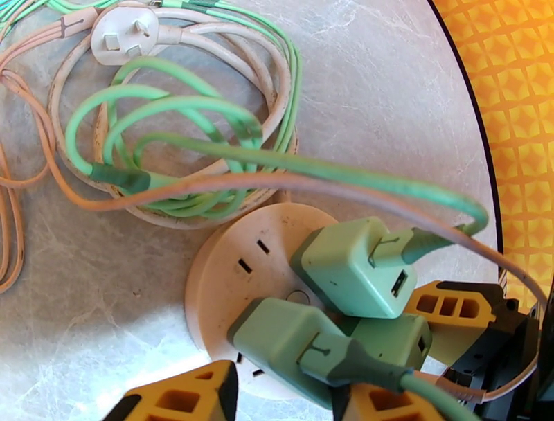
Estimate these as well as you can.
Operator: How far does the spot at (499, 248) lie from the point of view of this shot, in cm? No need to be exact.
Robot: 46 cm
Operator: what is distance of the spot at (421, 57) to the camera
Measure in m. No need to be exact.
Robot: 0.30 m
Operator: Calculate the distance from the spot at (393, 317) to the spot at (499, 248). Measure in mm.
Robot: 538 mm
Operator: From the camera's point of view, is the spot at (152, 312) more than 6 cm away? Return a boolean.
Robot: True
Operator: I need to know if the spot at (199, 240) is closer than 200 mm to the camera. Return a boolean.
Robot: True
